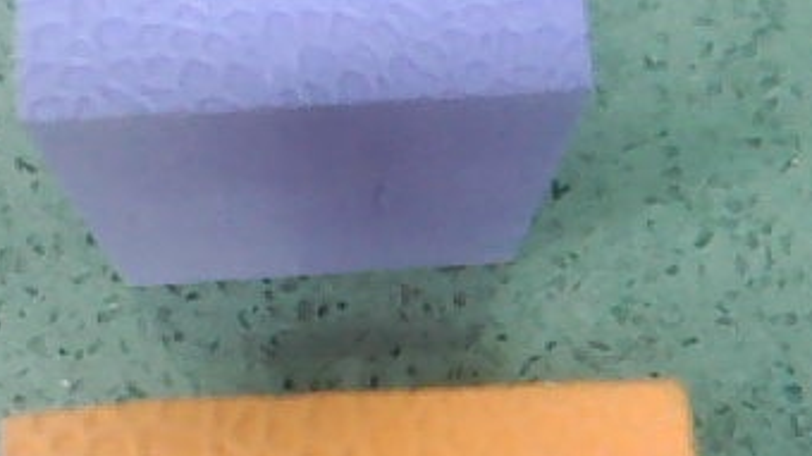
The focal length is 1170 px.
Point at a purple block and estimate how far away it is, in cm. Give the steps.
Location: (306, 58)
Opposite edges: (17, 64), (588, 64)
Span in pixels = 588 - 17 = 571 px
Real span ≈ 5.9 cm
Distance from the camera = focal length · real span / span in pixels = 1170 · 5.9 / 571 = 12.1 cm
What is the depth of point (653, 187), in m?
0.180
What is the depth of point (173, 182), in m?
0.137
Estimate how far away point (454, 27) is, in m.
0.121
